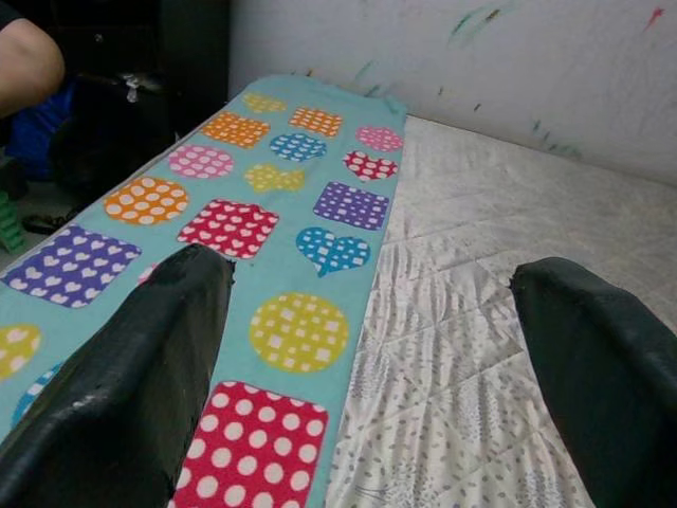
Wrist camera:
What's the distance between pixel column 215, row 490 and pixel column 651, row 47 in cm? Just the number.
135

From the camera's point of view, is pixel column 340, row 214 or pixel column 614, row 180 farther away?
pixel column 614, row 180

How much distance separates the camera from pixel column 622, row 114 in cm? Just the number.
118

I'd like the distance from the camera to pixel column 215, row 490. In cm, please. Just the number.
40

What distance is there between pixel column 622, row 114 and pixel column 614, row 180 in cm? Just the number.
18

